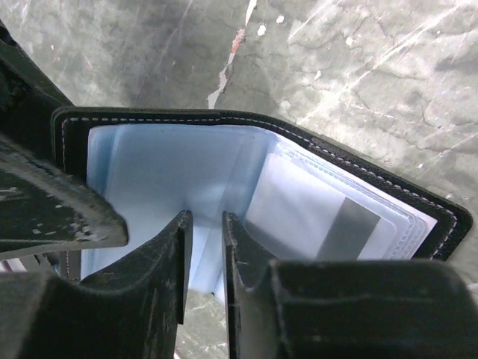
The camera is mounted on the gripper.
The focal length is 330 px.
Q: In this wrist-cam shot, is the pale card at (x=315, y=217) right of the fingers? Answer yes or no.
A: yes
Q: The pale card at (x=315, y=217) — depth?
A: 130 millimetres
